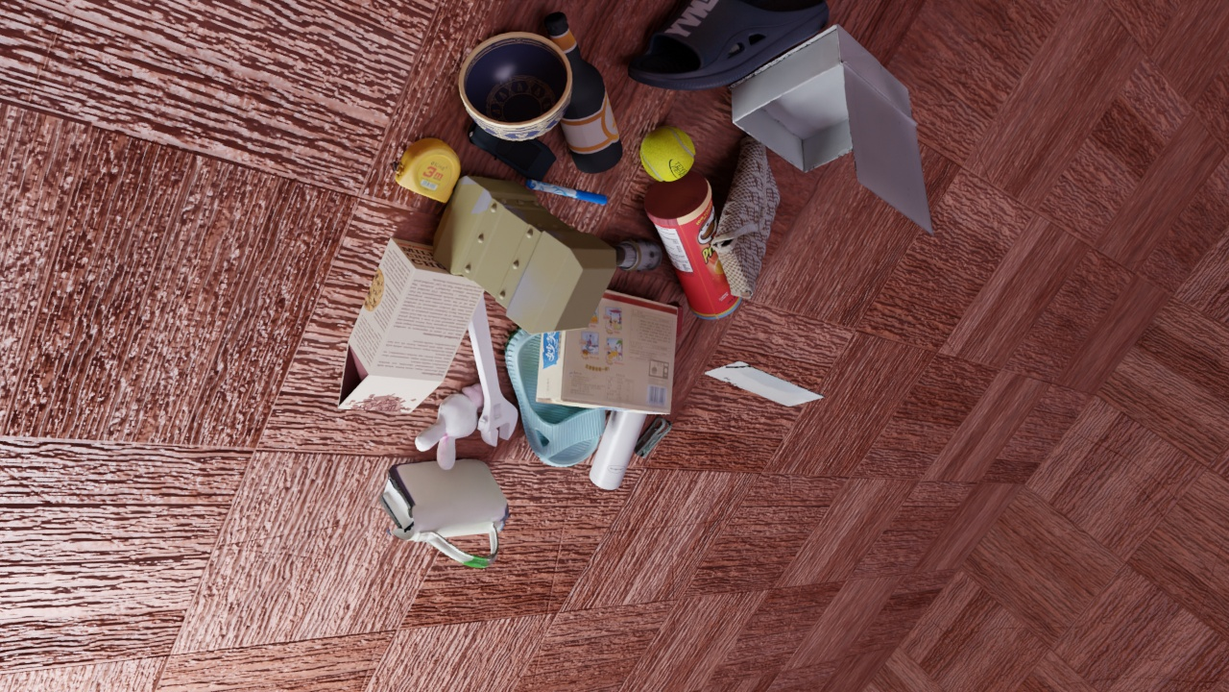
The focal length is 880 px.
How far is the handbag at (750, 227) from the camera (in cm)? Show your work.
Edges: (766, 151), (727, 281)
Physical size ≈ 18.0 cm
Size in pixels = √((766 - 727)² + (281 - 151)²) = 136 px
Depth = focal length × physical size / size in pixels = 880 × 18.0 / 136 = 116.5 cm
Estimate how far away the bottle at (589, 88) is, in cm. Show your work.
Edges: (557, 12), (601, 172)
Physical size ≈ 18.1 cm
Size in pixels = √((601 - 557)² + (172 - 12)²) = 166 px
Depth = focal length × physical size / size in pixels = 880 × 18.1 / 166 = 96.0 cm
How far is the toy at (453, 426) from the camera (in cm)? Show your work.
Edges: (472, 384), (425, 451)
Physical size ≈ 10.7 cm
Size in pixels = √((472 - 425)² + (451 - 384)²) = 82 px
Depth = focal length × physical size / size in pixels = 880 × 10.7 / 82 = 114.8 cm
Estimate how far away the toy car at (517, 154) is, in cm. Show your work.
Edges: (472, 122), (548, 170)
Physical size ≈ 9.9 cm
Size in pixels = √((548 - 472)² + (170 - 122)²) = 90 px
Depth = focal length × physical size / size in pixels = 880 × 9.9 / 90 = 96.8 cm
